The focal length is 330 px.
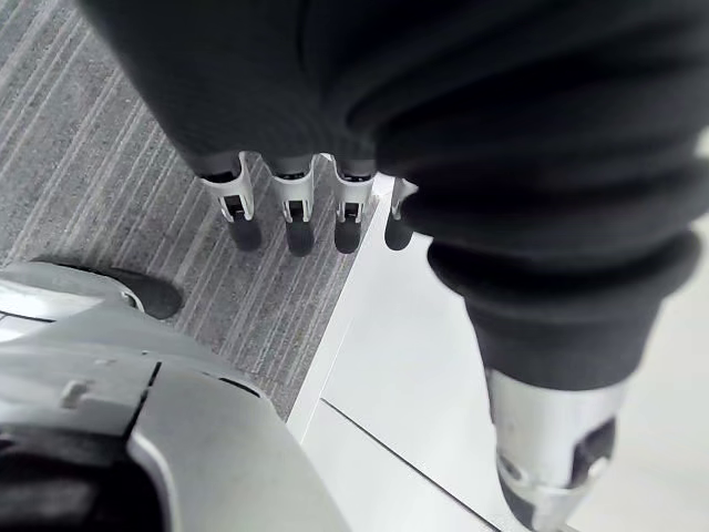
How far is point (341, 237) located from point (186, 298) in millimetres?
424

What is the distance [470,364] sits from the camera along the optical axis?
31.7 cm

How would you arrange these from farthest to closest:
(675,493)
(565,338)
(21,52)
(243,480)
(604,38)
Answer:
(21,52) → (675,493) → (243,480) → (565,338) → (604,38)

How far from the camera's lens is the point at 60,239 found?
450mm

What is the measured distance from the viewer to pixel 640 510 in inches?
7.12

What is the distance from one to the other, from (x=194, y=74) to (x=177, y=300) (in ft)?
1.69

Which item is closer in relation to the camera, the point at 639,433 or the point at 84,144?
the point at 639,433

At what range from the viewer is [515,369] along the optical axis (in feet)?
0.24

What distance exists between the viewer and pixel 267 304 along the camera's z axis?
22.61 inches

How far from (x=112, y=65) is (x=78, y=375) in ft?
1.78

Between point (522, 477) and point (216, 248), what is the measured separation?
531mm

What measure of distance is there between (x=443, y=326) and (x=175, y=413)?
0.31 metres

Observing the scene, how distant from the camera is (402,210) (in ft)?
0.23

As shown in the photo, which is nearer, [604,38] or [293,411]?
[604,38]

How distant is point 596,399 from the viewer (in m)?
0.07

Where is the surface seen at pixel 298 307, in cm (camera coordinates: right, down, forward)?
(-11.4, 5.4, 59.9)

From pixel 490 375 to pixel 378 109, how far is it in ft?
0.21

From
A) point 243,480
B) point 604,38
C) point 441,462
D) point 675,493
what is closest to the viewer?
point 604,38

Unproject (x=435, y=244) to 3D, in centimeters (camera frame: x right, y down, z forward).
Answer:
(1.6, -0.7, 7.3)

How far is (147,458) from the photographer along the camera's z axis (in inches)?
3.38

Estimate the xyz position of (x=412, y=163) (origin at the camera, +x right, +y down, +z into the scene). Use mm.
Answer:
(9, -21, 62)

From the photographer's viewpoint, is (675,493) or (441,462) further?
(441,462)

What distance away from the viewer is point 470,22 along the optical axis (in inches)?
1.75
